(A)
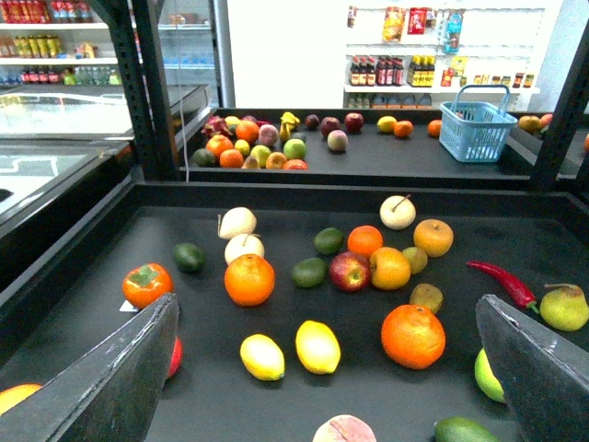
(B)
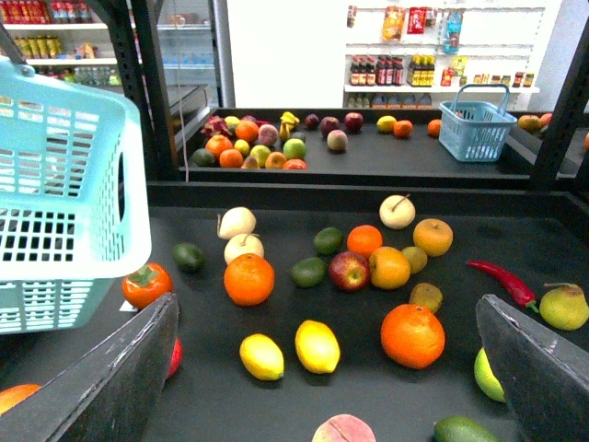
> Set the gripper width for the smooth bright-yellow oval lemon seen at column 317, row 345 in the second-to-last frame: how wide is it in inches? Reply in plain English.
The estimated width of the smooth bright-yellow oval lemon seen at column 317, row 345 in the second-to-last frame is 2.8 inches.
